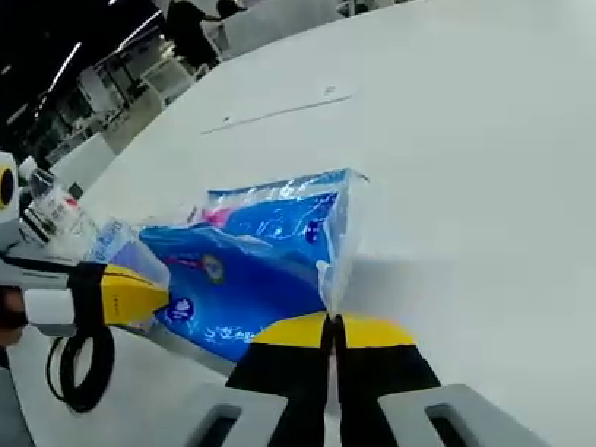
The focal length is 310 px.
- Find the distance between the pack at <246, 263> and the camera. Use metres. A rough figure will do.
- ~0.15 m
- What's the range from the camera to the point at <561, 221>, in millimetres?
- ~134 mm
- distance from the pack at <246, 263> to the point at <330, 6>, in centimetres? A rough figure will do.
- ~106 cm
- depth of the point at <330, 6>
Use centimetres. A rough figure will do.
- ~87 cm
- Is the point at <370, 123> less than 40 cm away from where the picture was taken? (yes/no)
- yes
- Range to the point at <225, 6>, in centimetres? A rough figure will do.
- ~251 cm
